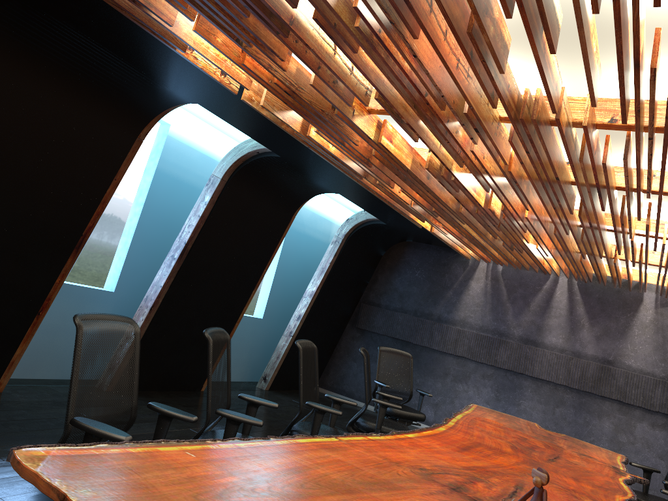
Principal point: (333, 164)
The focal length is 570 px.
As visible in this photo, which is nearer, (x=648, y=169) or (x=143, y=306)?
(x=648, y=169)

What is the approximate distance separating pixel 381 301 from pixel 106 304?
5.21m

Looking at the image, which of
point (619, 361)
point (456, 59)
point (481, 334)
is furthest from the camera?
point (481, 334)

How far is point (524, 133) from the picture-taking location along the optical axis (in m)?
3.80

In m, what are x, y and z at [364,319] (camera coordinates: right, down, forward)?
(0.57, 2.87, 10.61)

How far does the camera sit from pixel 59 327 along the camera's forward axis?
6447mm

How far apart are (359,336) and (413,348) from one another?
1.06 m

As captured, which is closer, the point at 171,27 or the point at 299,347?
the point at 171,27

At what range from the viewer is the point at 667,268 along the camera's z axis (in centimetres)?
655

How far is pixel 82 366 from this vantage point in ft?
8.94

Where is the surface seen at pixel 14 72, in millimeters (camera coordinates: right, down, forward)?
(-2513, -722, 4494)

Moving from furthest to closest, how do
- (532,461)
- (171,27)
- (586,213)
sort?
(586,213) > (532,461) > (171,27)

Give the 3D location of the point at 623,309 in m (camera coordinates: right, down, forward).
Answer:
(4.46, 2.23, 8.80)

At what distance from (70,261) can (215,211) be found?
178 centimetres

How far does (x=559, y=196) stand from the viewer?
16.2 ft

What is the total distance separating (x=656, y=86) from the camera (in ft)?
9.21

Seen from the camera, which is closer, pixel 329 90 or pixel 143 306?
pixel 329 90

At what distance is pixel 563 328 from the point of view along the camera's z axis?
29.8 ft

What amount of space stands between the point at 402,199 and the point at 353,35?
151 inches

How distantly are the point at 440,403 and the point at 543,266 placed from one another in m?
2.94

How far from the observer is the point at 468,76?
3326mm

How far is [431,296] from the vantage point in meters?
10.2

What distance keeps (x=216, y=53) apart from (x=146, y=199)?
13.1ft
